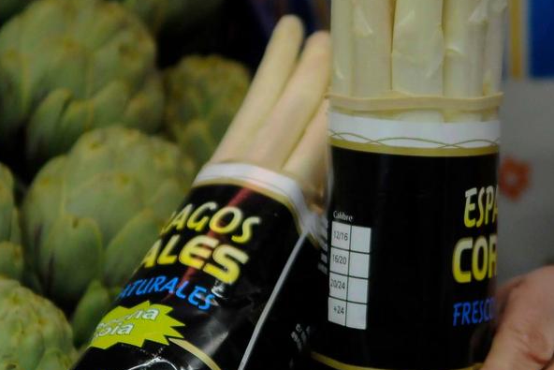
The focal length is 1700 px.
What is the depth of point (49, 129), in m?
0.864
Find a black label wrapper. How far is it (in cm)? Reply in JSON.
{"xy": [400, 316], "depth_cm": 64.8}
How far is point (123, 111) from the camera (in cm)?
87.8
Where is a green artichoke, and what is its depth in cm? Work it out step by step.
Position in the image: (99, 217)
Edges: (50, 296), (148, 137)
Size in the image = √((148 - 50)² + (296 - 137)²) = 187 px
Physical size ≈ 8.7 cm
Depth = focal length · physical size / size in the image = 1700 · 8.7 / 187 = 79.1 cm
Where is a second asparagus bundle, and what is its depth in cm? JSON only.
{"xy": [410, 160], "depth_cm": 63.8}
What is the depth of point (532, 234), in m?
1.131
